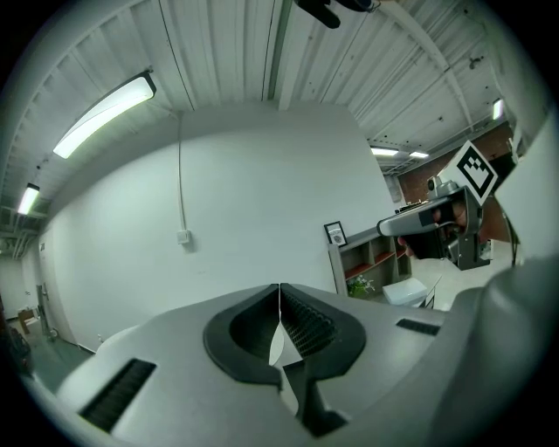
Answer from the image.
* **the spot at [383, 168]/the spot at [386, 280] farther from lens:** the spot at [383, 168]
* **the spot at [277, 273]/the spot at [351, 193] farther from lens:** the spot at [351, 193]
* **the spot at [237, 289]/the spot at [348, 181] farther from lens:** the spot at [348, 181]
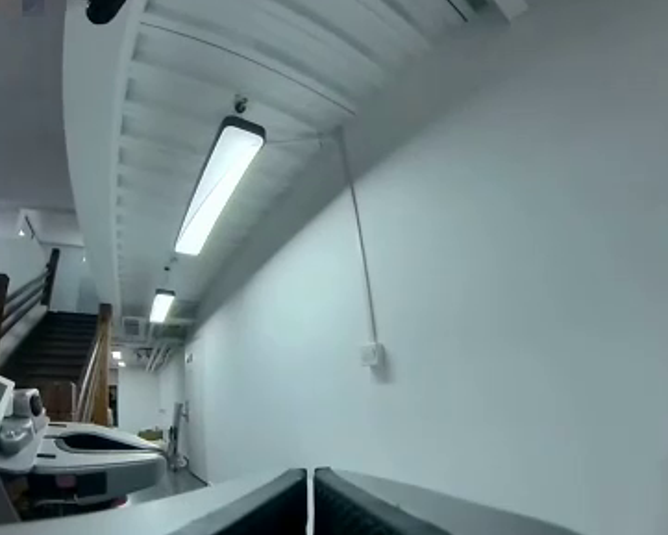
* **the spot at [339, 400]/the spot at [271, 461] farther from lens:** the spot at [271, 461]
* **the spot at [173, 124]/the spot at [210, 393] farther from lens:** the spot at [210, 393]
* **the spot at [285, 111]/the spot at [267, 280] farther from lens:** the spot at [267, 280]
